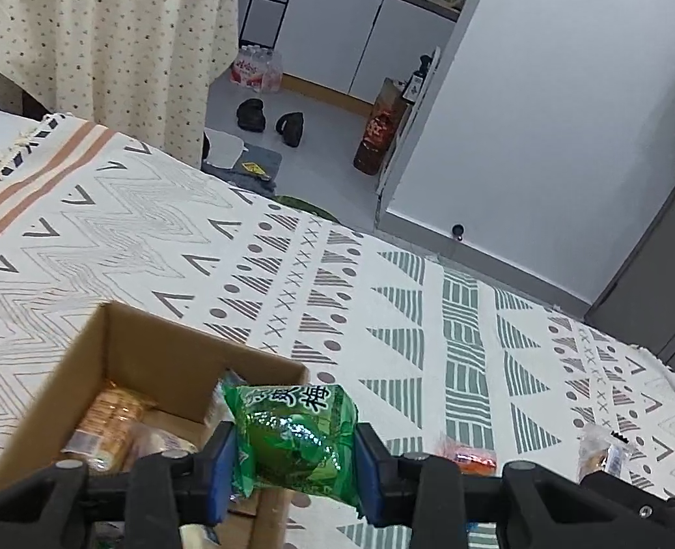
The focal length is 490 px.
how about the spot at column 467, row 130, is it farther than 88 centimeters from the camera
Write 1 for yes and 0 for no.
1
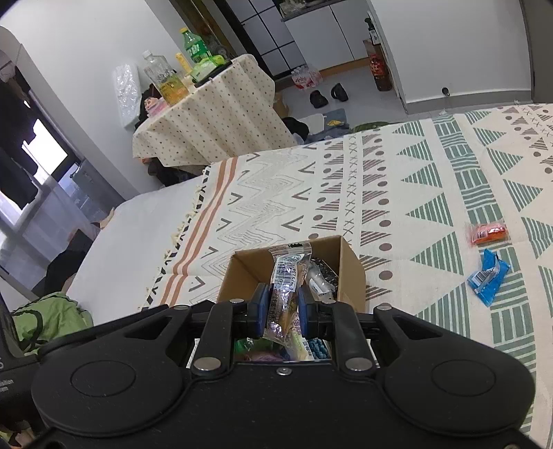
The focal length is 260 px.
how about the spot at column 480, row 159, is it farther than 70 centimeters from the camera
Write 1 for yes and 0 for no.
0
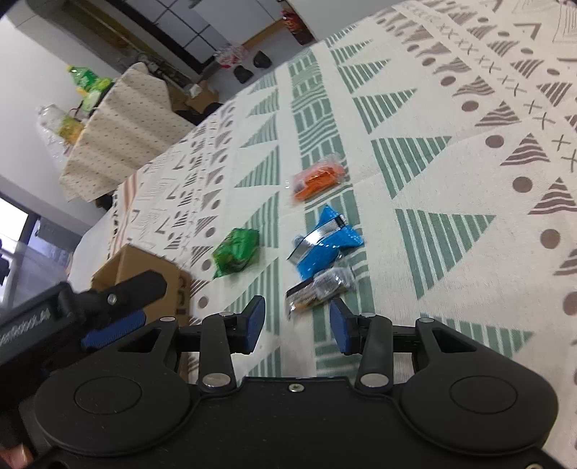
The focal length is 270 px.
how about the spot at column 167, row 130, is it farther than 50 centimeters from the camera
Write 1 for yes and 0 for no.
1
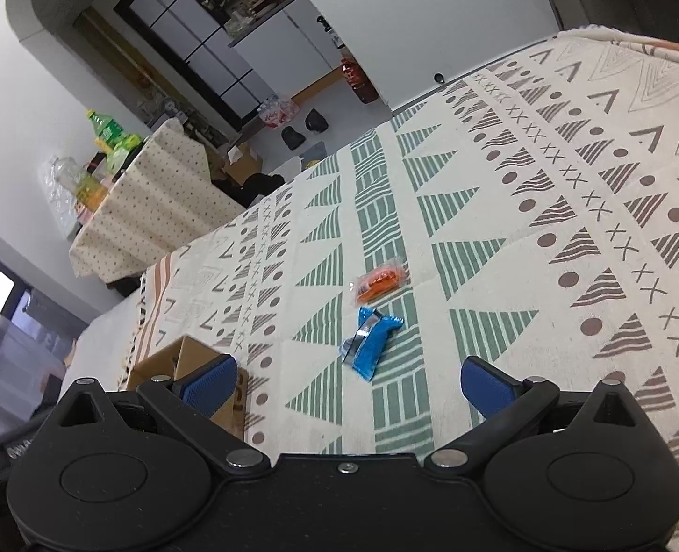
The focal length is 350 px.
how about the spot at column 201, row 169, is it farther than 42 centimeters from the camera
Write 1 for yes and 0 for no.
1
